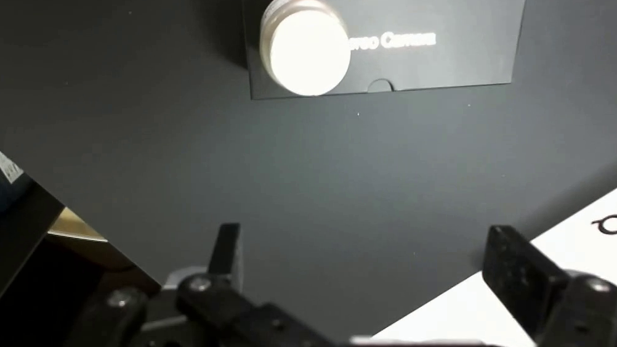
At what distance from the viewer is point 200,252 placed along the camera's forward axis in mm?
527

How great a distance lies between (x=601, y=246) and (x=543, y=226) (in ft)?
0.21

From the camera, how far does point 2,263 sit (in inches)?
31.71

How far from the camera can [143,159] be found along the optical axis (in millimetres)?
468

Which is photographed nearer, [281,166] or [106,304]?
[106,304]

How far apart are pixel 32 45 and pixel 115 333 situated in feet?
1.36

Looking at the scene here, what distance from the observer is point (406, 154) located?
1.640ft

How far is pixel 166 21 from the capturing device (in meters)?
0.41

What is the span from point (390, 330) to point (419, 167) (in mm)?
237

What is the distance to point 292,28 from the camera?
0.755 ft

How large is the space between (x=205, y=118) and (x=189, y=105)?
21 mm

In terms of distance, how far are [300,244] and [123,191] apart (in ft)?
0.69

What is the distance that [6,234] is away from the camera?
87.6cm

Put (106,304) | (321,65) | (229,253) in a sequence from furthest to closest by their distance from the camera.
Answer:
(321,65)
(229,253)
(106,304)

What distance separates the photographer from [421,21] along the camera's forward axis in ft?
1.11

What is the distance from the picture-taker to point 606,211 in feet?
1.77

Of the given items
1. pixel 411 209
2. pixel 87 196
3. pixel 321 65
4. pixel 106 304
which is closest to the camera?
pixel 106 304

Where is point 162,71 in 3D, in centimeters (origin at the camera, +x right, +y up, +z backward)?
(-14.1, 9.8, -43.2)

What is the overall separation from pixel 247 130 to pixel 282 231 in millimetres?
130

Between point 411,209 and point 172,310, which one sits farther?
point 411,209

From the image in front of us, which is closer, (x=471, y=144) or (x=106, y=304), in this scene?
(x=106, y=304)

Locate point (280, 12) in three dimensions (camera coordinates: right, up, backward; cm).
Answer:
(-1.6, 8.9, -25.4)

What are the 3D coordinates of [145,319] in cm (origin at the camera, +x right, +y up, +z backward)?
(-3.9, -3.5, -10.4)
